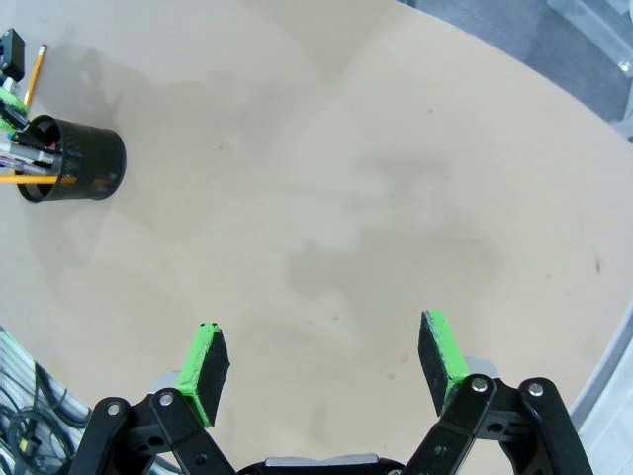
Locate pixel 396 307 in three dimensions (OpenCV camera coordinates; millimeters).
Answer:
(73, 58, 325)

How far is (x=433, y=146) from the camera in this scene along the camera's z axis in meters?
0.305

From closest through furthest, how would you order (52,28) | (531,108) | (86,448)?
(86,448)
(531,108)
(52,28)

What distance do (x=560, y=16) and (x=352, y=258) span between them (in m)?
1.483

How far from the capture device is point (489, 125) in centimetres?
29.6

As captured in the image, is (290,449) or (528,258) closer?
(528,258)

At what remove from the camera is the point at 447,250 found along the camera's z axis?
0.314m

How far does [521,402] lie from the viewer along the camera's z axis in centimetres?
8.2

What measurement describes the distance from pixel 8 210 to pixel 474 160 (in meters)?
0.590

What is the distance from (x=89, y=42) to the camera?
333 millimetres

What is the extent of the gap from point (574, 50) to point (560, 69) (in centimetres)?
13.6

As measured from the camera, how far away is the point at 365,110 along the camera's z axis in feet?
1.012

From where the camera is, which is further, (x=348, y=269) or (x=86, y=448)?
(x=348, y=269)

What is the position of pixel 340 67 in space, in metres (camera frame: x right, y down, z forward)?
(0.022, -0.164, 0.306)

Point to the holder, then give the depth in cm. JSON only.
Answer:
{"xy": [78, 163], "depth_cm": 27.0}

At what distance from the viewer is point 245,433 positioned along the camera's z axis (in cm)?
36.1

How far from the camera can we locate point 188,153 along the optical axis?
0.333m

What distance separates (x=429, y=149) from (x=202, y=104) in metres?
0.223
